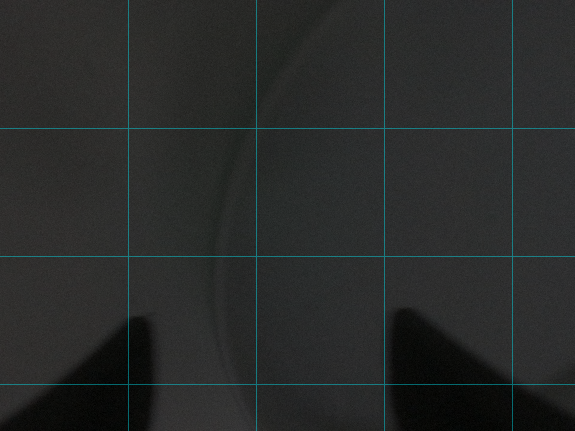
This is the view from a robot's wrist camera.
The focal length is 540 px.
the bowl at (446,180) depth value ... 17 centimeters
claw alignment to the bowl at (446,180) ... 6 centimeters to the right, 2 centimeters up
